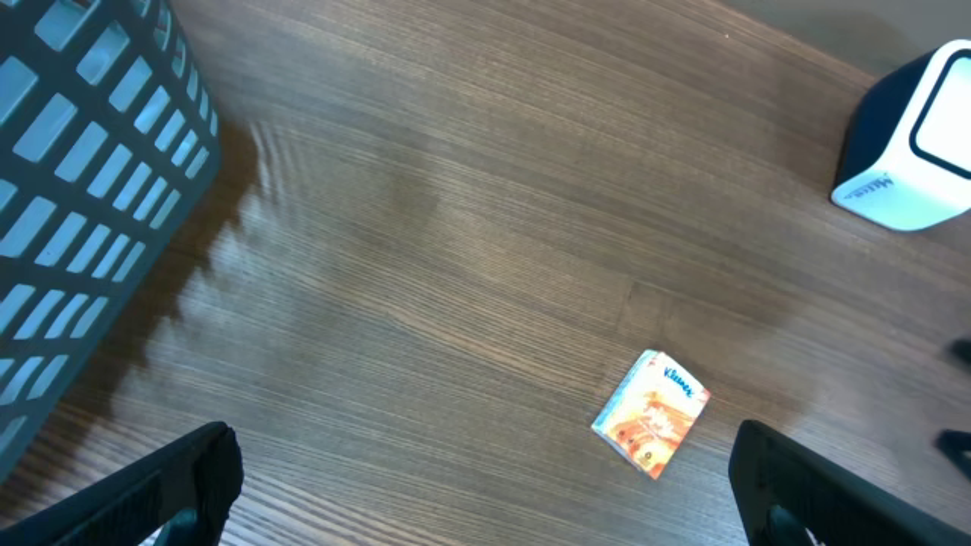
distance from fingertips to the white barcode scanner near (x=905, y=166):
438 millimetres
